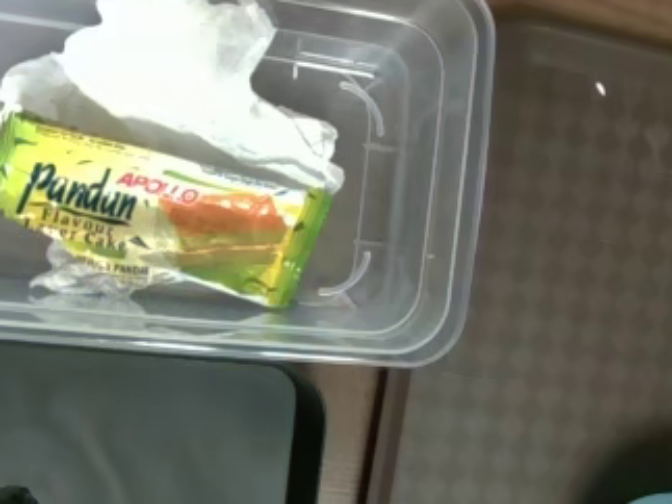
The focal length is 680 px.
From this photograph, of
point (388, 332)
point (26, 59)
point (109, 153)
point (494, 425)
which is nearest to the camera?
point (388, 332)

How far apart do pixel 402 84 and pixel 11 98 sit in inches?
6.70

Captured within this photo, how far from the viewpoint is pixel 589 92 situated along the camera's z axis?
13.51 inches

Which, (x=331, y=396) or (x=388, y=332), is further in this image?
(x=331, y=396)

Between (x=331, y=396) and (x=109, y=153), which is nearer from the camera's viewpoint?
(x=109, y=153)

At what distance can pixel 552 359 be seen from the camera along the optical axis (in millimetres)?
341

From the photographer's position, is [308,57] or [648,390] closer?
[308,57]

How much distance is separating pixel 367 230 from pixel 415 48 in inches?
3.61

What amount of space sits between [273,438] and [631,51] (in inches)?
10.44

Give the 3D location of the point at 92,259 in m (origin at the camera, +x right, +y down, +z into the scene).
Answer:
(-0.100, 0.003, 0.280)

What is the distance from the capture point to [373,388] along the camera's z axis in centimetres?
32.9

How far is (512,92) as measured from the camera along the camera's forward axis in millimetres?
338

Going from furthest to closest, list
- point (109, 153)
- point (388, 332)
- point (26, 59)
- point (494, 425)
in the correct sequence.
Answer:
point (494, 425) > point (26, 59) > point (109, 153) > point (388, 332)

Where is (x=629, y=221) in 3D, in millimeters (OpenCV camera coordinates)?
(152, -15, 346)

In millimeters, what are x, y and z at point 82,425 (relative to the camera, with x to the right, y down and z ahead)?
(-118, 81, 313)

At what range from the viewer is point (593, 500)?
344 mm

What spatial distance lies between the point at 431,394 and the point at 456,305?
0.118 m

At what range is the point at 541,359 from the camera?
1.116 ft

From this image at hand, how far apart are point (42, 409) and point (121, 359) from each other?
0.042m

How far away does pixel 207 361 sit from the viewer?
12.59 inches

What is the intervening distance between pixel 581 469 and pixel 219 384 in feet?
0.627

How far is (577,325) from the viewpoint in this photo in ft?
1.124

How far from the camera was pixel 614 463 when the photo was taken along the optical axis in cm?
34.5
